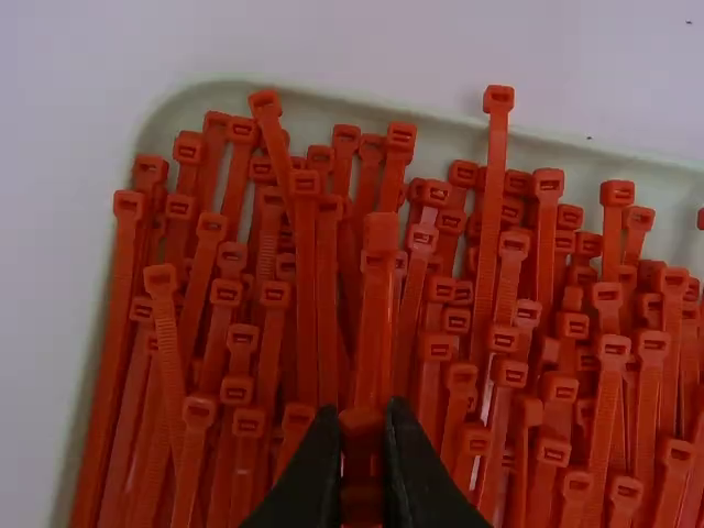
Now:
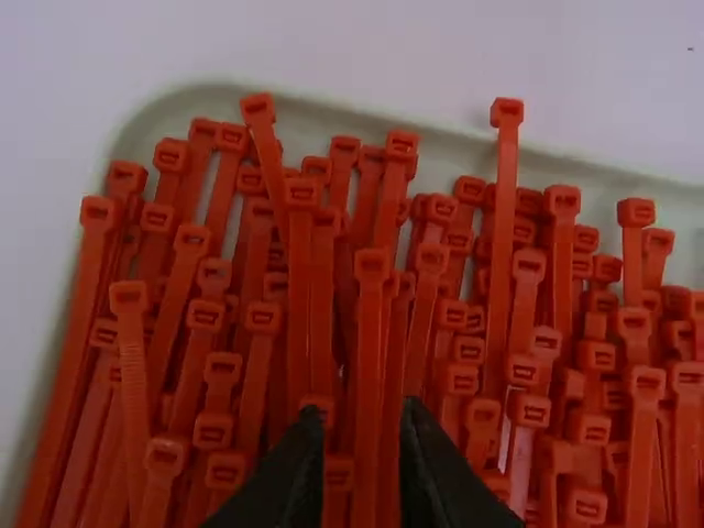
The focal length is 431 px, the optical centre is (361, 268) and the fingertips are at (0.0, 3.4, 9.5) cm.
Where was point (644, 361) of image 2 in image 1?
[613, 330]
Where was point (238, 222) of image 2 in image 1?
[251, 208]
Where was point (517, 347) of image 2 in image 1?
[500, 317]
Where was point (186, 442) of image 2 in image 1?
[215, 399]
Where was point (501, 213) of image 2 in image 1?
[489, 197]
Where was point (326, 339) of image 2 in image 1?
[330, 312]
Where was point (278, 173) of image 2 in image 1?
[285, 164]
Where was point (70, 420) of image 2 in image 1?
[119, 381]
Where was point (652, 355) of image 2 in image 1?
[622, 324]
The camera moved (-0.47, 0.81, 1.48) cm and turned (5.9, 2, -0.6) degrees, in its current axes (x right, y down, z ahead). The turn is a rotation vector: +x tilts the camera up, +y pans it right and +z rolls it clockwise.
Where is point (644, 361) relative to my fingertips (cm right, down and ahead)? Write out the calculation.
In image 1: (613, 330)
Lens distortion: small
With the camera's turn undone = (613, 330) rotated by (-5.9, -2, 0.6) degrees = (597, 377)
Parallax in x = 597 - 644 = -47 px
Pixels from centre = 597 - 361 = 236 px
Depth = (focal length · move right - pixels from centre · move ahead) / parallax = (431 · (-0.47) - 236 · 1.48) / (-47) = (-202.57 - 349.28) / (-47) = -551.85 / (-47) = 11.7 cm
Right of the camera = (x - centre x) · depth / focal length = (644 - 361) · 11.7 / 431 = 7.7 cm
Down from the camera = (y - centre y) · depth / focal length = (361 - 268) · 11.7 / 431 = 2.5 cm
From the fingertips = (right, down, depth) - fingertips = (7.7, 2.5, 11.7) - (0.0, 3.4, 9.5) = (7.7, -0.9, 2.2) cm
Between the fingers? no
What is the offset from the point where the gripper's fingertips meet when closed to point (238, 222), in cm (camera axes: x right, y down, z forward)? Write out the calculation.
In image 1: (251, 208)
Lens distortion: small
With the camera's turn undone = (251, 208) rotated by (-5.9, -2, 0.6) degrees = (236, 251)
Parallax in y = 251 - 222 = 29 px
Pixels from centre = 251 - 268 = -17 px
Depth = (focal length · move down - pixels from centre · move ahead) / parallax = (431 · 0.81 - (-17) · 1.48) / 29 = (349.11 - (-25.16)) / 29 = 374.27 / 29 = 12.9 cm
Right of the camera = (x - centre x) · depth / focal length = (238 - 361) · 12.9 / 431 = -3.7 cm
Down from the camera = (y - centre y) · depth / focal length = (222 - 268) · 12.9 / 431 = -1.4 cm
From the fingertips = (right, down, depth) - fingertips = (-3.7, -1.4, 12.9) - (0.0, 3.4, 9.5) = (-3.7, -4.8, 3.4) cm
Between the fingers? no
